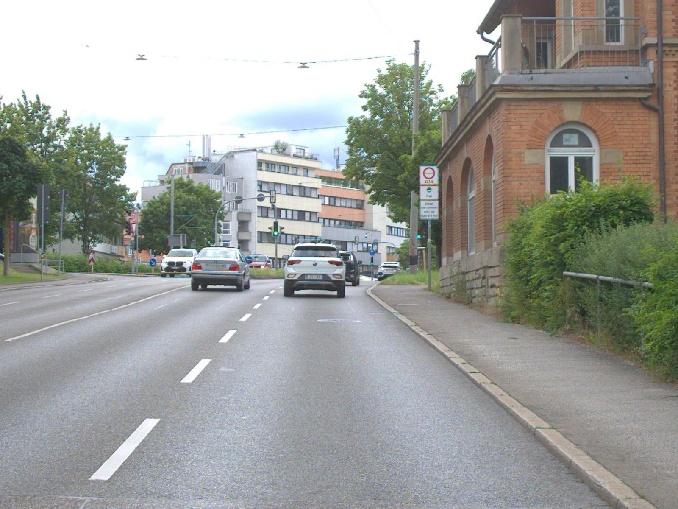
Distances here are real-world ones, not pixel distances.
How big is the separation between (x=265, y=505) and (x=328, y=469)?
1.38 m

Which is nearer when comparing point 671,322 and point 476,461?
point 476,461

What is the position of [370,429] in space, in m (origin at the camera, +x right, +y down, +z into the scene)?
(0.25, 1.40, 11.74)

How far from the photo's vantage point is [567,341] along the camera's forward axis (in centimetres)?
2112

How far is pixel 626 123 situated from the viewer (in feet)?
93.9

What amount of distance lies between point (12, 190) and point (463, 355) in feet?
155

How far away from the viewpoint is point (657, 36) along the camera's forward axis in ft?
95.6

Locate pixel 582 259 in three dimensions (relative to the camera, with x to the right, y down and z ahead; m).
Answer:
(3.64, 0.08, 21.67)

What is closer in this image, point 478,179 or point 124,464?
point 124,464

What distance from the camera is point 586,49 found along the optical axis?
3157 centimetres

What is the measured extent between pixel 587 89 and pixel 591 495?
20.4 metres

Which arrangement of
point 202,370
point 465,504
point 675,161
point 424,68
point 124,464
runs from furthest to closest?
point 424,68, point 675,161, point 202,370, point 124,464, point 465,504

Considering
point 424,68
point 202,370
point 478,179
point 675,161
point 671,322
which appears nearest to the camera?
point 671,322

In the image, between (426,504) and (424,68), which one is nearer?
(426,504)

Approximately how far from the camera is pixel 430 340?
73.9ft

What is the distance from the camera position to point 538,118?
28.5 metres

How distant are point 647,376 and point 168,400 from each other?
554 cm

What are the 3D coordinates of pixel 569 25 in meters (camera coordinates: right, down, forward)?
(5.14, -5.06, 32.39)

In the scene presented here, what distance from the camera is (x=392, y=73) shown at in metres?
76.7

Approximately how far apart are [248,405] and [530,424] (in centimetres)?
275

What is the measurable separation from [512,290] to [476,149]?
9.90m

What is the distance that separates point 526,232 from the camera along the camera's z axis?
2694 centimetres

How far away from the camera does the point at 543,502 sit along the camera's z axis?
8.64m
